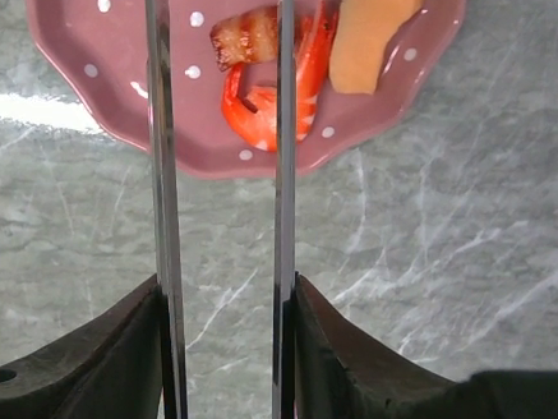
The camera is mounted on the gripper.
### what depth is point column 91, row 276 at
It's roughly 0.311 metres from the lens.

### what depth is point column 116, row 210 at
It's roughly 0.290 metres from the lens.

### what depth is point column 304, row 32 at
It's roughly 0.226 metres from the lens.

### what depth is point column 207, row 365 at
It's roughly 0.343 metres from the lens.

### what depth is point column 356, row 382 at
It's roughly 0.071 metres from the lens.

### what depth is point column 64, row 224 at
It's roughly 0.294 metres from the lens.

